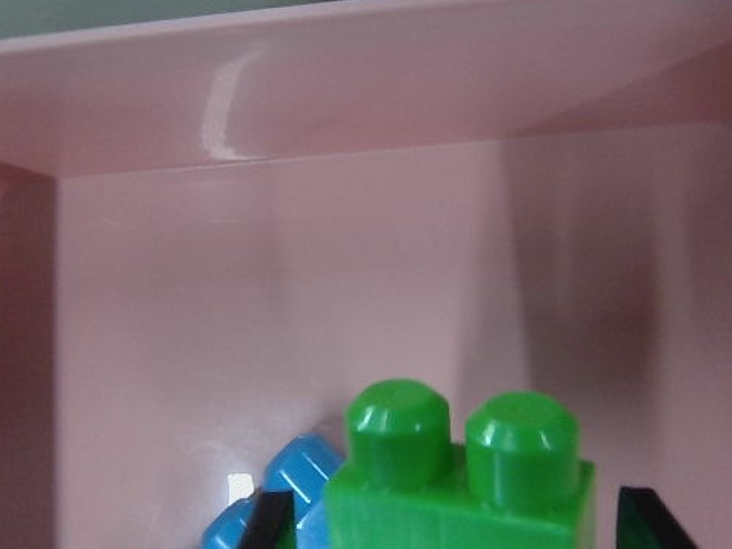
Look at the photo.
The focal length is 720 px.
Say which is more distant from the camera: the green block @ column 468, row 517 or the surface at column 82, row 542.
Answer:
the surface at column 82, row 542
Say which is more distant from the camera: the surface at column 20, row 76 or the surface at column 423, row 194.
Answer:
the surface at column 423, row 194
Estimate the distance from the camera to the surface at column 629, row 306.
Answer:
about 10.3 inches
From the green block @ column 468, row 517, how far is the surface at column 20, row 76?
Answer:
about 6.9 inches
